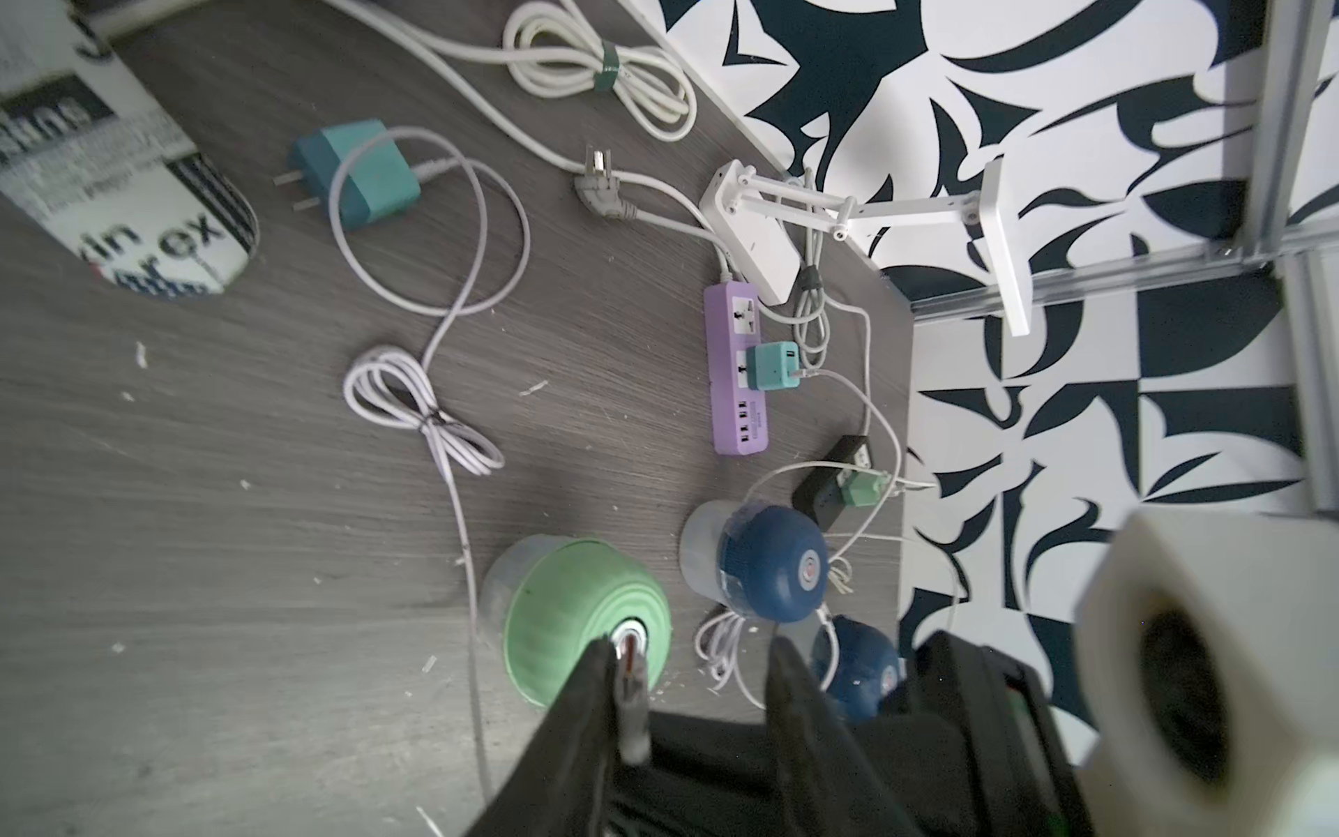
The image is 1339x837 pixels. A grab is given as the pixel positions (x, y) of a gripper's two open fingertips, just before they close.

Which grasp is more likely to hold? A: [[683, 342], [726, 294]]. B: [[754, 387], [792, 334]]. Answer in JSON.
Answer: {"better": "B", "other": "finger_hits_object"}

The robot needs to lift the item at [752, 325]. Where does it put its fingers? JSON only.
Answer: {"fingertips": [[766, 334], [776, 400]]}

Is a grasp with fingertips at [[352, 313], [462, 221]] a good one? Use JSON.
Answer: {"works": false, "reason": "misses"}

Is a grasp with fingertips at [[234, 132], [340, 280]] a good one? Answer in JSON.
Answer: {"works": false, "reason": "slips"}

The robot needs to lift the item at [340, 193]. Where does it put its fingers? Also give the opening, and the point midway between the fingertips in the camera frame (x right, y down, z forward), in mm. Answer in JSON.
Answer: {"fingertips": [[264, 140], [417, 238]], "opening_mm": 75, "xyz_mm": [-184, -108, 257]}

